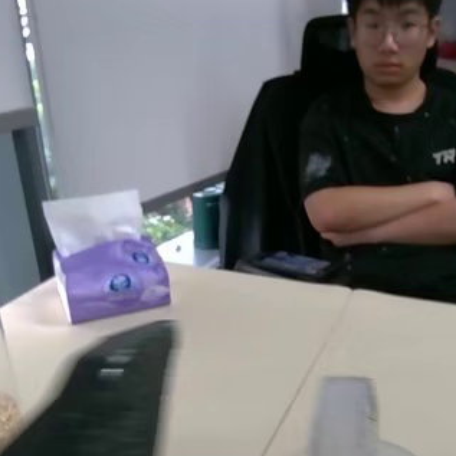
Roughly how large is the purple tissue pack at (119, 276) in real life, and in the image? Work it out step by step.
Real size ≈ 12.1 cm
Edge pixels: (57, 288), (166, 268)
Size in pixels = √((166 − 57)² + (288 − 268)²) = 111 px
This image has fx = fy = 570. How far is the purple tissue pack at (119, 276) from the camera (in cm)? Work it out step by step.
Distance from the camera = focal length × real size / size in pixels = 570 × 12.1 / 111 = 62.1 cm
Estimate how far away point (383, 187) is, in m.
1.120
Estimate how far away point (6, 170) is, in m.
0.857
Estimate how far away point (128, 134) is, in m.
1.033
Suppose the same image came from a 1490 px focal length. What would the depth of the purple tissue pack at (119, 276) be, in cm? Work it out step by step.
Distance from the camera = focal length × real size / size in pixels = 1490 × 12.1 / 111 = 162.4 cm
